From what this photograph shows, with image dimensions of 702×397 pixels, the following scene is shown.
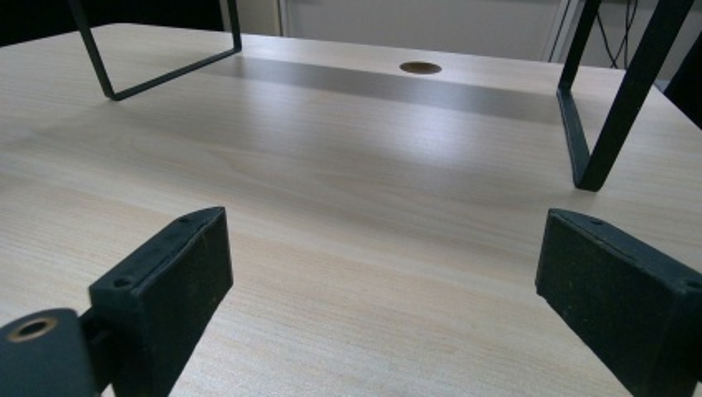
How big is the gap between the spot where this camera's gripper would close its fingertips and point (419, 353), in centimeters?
5.2

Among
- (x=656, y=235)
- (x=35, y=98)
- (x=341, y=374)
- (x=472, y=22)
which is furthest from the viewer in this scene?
(x=472, y=22)

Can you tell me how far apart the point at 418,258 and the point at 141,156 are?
0.185m

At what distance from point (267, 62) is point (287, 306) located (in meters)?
0.324

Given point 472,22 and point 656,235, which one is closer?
point 656,235

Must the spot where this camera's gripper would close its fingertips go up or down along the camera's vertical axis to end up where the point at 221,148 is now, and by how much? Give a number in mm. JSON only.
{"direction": "up", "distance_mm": 40}

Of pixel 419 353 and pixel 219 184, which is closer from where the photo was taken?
pixel 419 353

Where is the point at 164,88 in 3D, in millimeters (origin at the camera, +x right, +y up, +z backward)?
(-168, 99, -324)

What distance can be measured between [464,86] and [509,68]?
0.290 feet

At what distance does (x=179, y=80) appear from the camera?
34.3 cm

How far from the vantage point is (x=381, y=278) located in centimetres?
15.2

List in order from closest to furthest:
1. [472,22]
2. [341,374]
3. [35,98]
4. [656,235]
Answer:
[341,374]
[656,235]
[35,98]
[472,22]

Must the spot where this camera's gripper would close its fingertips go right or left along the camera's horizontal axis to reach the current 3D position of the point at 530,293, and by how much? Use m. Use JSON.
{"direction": "right", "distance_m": 0.065}

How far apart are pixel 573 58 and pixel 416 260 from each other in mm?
281

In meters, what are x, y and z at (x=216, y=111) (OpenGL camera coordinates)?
(-0.107, 0.069, -0.286)

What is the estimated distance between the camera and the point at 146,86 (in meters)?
0.320

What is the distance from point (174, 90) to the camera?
32.2 cm

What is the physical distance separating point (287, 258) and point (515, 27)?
139.8cm

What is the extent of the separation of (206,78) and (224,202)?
8.20 inches

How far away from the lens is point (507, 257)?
16.3cm

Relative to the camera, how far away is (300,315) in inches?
5.39

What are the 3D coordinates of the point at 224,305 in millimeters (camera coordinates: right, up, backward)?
(-49, -42, -139)

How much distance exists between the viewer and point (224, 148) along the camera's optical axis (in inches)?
9.43

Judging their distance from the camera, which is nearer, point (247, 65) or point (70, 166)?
point (70, 166)

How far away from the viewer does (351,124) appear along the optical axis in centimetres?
26.9

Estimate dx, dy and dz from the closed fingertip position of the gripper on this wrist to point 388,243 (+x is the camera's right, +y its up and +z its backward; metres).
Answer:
(0.009, -0.015, -0.056)

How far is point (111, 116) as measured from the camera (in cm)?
27.5
